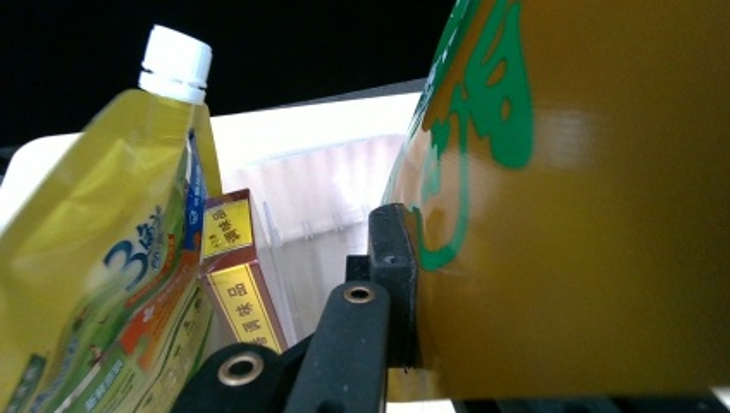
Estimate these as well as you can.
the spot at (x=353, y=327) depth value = 0.064 metres
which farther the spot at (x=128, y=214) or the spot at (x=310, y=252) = The spot at (x=310, y=252)
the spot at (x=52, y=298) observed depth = 0.103 metres
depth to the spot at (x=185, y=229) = 0.165 metres
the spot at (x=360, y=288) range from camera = 0.074 metres
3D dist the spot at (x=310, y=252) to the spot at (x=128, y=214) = 0.190 metres
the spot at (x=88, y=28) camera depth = 0.679 metres
